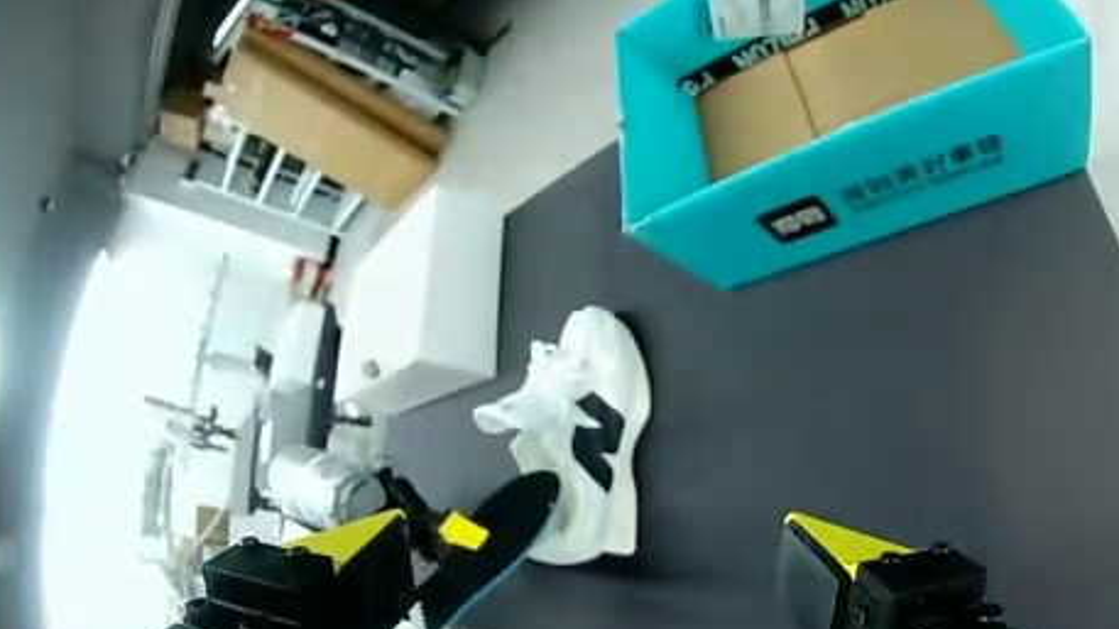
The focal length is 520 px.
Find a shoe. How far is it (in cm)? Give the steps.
Location: (576, 417)
Edges: (541, 344), (625, 555)
Span in pixels = sqrt((625 - 541)^2 + (555 - 344)^2) = 227 px
Actual span: about 25.1 cm
Depth = focal length * actual span / span in pixels = 520 * 25.1 / 227 = 57.5 cm
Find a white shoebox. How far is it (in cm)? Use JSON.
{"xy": [417, 343], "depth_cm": 70.0}
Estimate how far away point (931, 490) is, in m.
0.33
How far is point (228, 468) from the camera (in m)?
3.45
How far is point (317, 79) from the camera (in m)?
2.77
